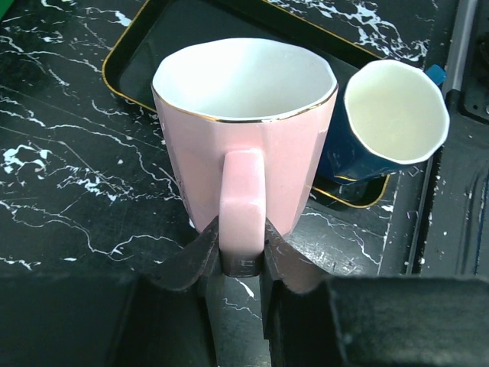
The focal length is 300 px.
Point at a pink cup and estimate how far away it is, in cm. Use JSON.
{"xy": [245, 105], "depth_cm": 17.0}
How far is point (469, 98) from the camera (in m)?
0.364
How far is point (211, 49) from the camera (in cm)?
15.8
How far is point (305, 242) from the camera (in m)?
0.306
